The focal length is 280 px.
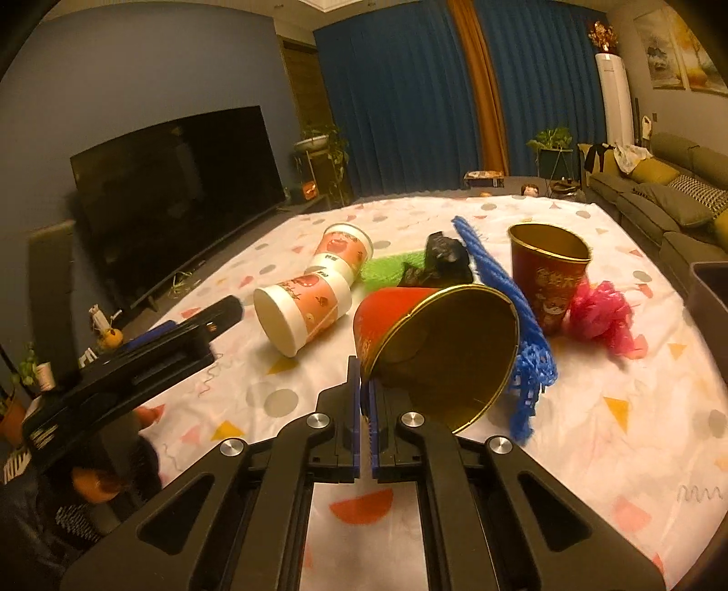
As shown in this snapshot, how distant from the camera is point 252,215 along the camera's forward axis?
1.774 m

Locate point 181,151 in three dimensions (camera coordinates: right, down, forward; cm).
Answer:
(-101.7, -82.5, 118.6)

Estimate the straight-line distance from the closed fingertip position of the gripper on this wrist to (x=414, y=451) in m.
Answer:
0.060

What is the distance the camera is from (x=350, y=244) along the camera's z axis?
12.99 inches

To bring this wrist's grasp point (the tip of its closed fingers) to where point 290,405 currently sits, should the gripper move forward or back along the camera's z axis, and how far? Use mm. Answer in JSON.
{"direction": "forward", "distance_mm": 83}

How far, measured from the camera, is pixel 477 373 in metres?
0.136

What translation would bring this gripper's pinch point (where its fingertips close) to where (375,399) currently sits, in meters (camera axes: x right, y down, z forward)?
(0.003, -0.001, -0.035)

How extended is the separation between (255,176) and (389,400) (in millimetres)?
2011

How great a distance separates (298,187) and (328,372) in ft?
6.825

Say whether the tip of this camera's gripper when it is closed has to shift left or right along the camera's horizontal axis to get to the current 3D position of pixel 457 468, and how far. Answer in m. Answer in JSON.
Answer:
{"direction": "right", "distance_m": 0.023}

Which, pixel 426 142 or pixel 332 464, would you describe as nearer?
pixel 332 464

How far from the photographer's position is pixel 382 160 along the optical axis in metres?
3.040

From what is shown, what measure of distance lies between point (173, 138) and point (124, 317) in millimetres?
992

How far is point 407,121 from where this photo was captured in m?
2.668

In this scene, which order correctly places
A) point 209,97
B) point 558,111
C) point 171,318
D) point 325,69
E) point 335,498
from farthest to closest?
point 325,69 → point 558,111 → point 209,97 → point 171,318 → point 335,498

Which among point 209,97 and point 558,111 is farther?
point 558,111

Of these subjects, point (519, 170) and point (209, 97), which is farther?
point (519, 170)

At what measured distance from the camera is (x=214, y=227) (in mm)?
1507

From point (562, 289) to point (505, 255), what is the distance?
0.168 m

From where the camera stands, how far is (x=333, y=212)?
2.212 ft

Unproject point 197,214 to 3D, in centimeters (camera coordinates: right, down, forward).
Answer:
(-95.2, -47.8, 137.9)

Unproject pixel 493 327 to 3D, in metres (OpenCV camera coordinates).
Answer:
(0.065, 0.015, 0.127)

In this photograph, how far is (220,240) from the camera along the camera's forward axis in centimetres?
155.8

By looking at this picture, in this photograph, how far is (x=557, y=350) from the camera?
0.189 metres

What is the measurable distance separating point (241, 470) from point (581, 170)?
297.9 centimetres

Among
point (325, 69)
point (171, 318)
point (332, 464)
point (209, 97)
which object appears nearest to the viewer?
point (332, 464)

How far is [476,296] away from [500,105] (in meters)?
3.227
